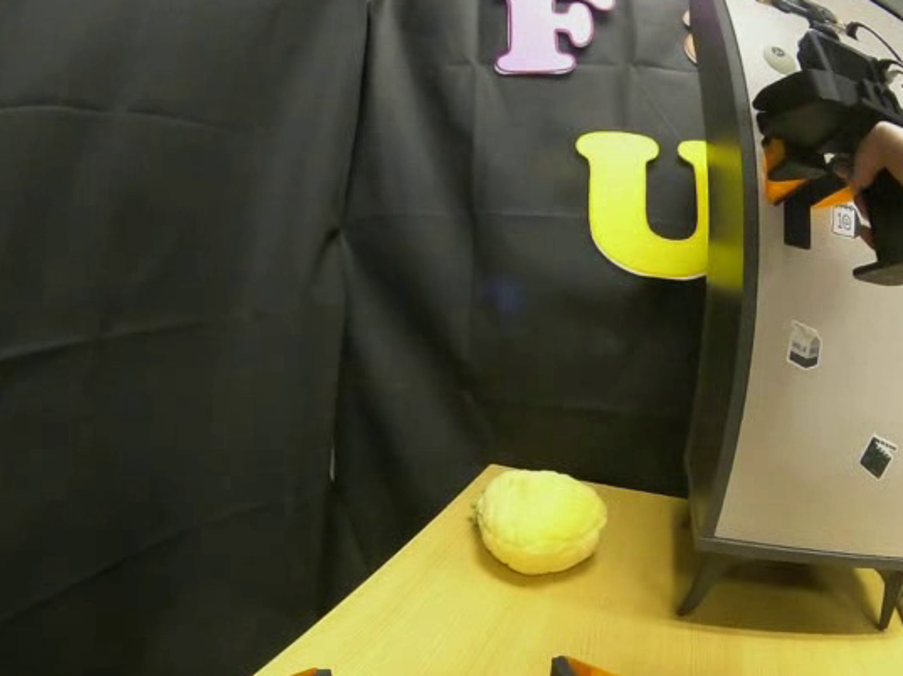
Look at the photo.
Any idea how wide the yellow ball at (538, 512) is? Round it. Reply in plain English. -> The span of the yellow ball at (538, 512) from edge to edge is 18 centimetres.
